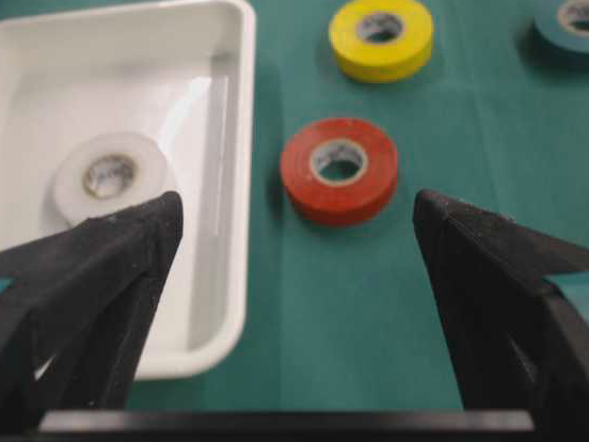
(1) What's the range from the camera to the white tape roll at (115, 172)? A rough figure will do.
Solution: 0.46 metres
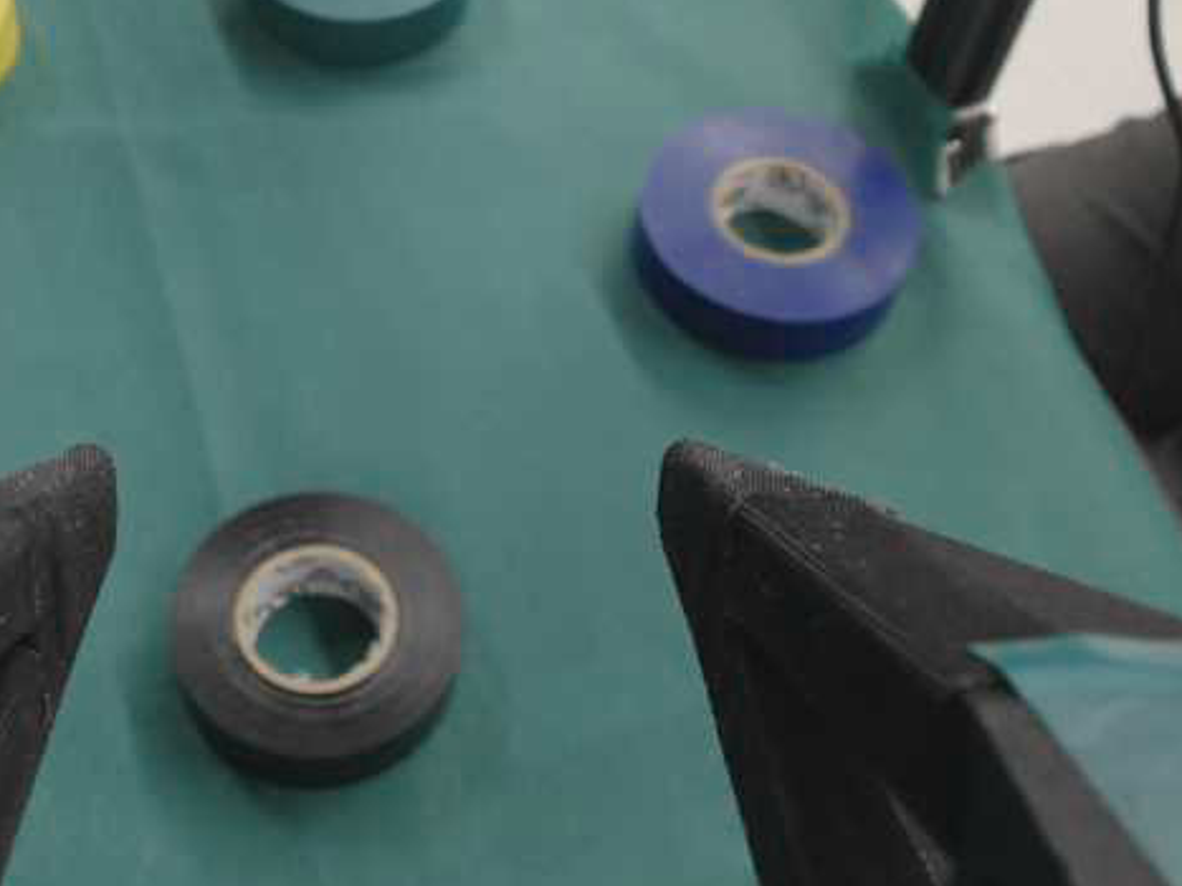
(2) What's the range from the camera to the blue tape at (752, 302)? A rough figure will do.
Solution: 0.43 metres
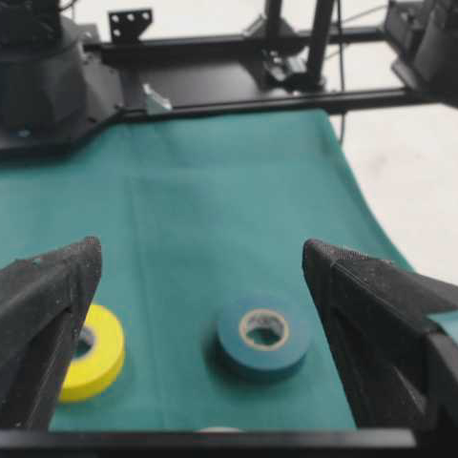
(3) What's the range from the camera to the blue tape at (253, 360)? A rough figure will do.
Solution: 0.44 metres
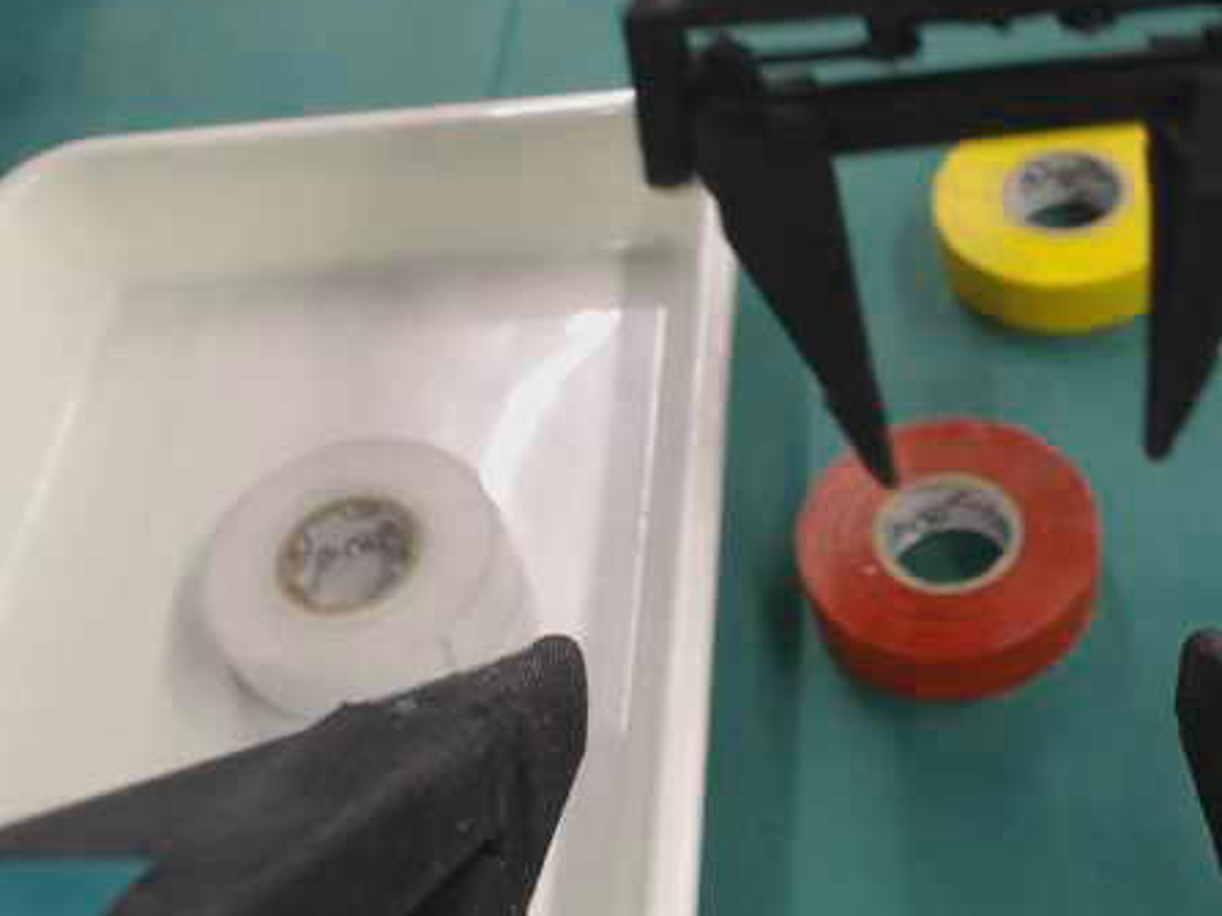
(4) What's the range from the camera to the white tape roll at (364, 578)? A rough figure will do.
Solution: 0.44 metres
